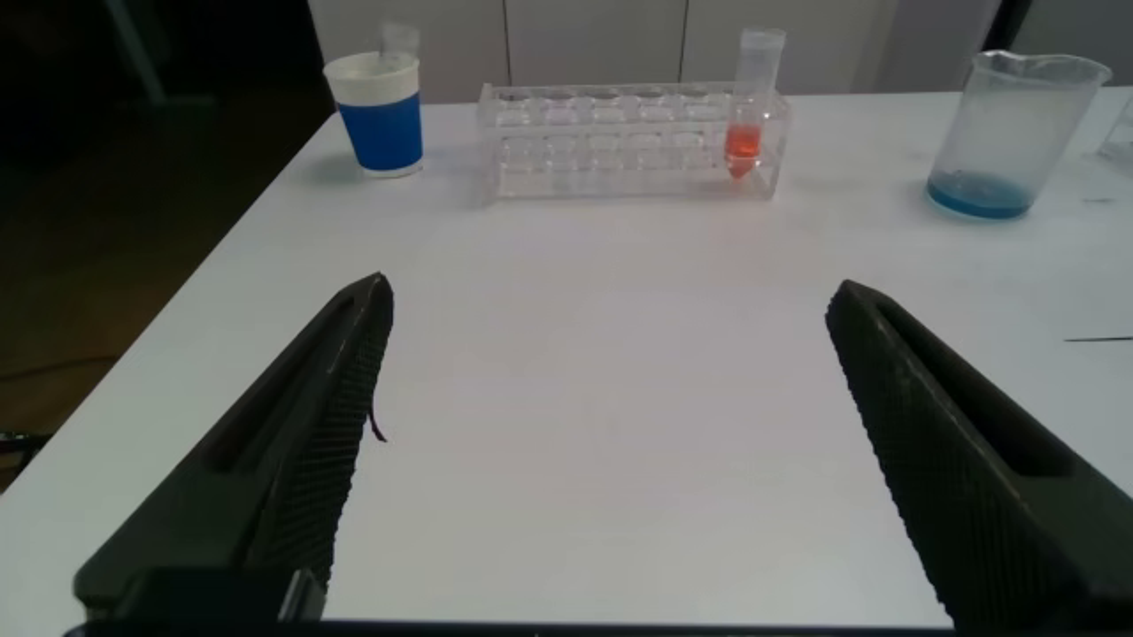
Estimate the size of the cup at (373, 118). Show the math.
Real size ~ 10.8 cm
Endpoints: (371, 52), (376, 175)
Size in pixels = sqrt((376 - 371)**2 + (175 - 52)**2) = 123 px
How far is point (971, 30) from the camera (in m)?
1.122
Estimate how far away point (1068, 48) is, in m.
1.408
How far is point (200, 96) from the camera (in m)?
2.981
